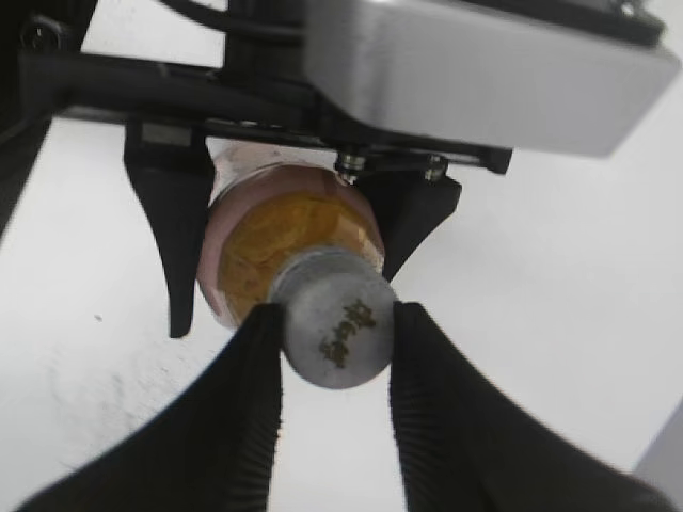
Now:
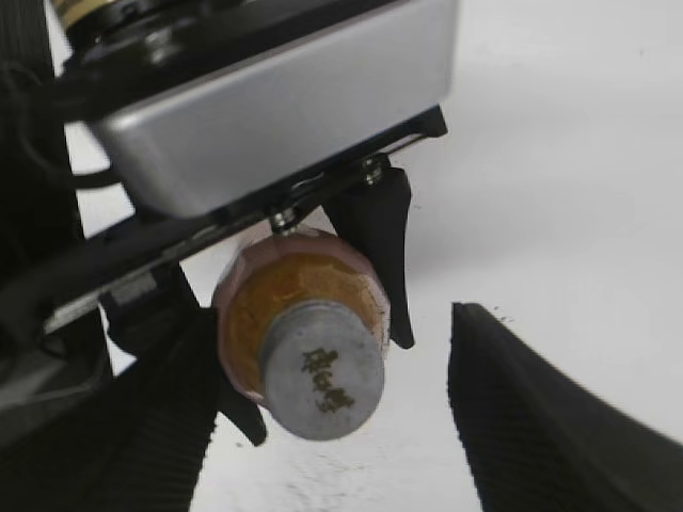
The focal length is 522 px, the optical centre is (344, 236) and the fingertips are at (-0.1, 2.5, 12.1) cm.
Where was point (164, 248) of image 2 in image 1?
[213, 116]
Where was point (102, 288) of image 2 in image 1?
[133, 113]
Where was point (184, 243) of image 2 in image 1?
[231, 123]
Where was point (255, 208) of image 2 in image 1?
[330, 136]
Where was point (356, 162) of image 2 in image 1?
[427, 154]
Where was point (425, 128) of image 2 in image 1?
[488, 159]
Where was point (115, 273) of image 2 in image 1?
[154, 109]
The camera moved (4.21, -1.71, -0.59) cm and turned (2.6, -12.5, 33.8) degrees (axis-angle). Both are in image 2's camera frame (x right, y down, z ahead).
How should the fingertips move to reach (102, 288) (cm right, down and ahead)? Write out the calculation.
Same point in image 1: (133, 113)
Lens distortion: small
With the camera's turn undone = (133, 113) rotated by (-2.6, 12.5, -33.8) degrees = (228, 241)
Parallax in x = 228 - 102 = 126 px
Pixels from centre = 228 - 344 = -116 px
Depth = (focal length × move right - pixels from centre × move ahead) / parallax = (522 × 4.21 - (-116) × (-0.59)) / 126 = (2197.62 - 68.44) / 126 = 2129.18 / 126 = 16.9 cm
Right of the camera = (x - centre x) × depth / focal length = (102 - 344) × 16.9 / 522 = -7.8 cm
Down from the camera = (y - centre y) × depth / focal length = (288 - 236) × 16.9 / 522 = 1.7 cm
Offset = (right, down, depth) - fingertips = (-7.8, 1.7, 16.9) - (-0.1, 2.5, 12.1) = (-7.7, -0.8, 4.8) cm
Would closing now pinch that exact spot? no
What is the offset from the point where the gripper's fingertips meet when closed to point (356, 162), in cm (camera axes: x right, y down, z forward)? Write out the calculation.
Same point in image 1: (427, 154)
Lens distortion: small
With the camera's turn undone = (427, 154) rotated by (-2.6, 12.5, -33.8) degrees = (485, 106)
Parallax in x = 485 - 356 = 129 px
Pixels from centre = 485 - 344 = 141 px
Depth = (focal length × move right - pixels from centre × move ahead) / parallax = (522 × 4.21 - 141 × (-0.59)) / 129 = (2197.62 - (-83.19)) / 129 = 2280.81 / 129 = 17.7 cm
Right of the camera = (x - centre x) × depth / focal length = (356 - 344) × 17.7 / 522 = 0.4 cm
Down from the camera = (y - centre y) × depth / focal length = (162 - 236) × 17.7 / 522 = -2.5 cm
Offset = (right, down, depth) - fingertips = (0.4, -2.5, 17.7) - (-0.1, 2.5, 12.1) = (0.5, -5.0, 5.6) cm
Would closing now pinch that exact spot? no
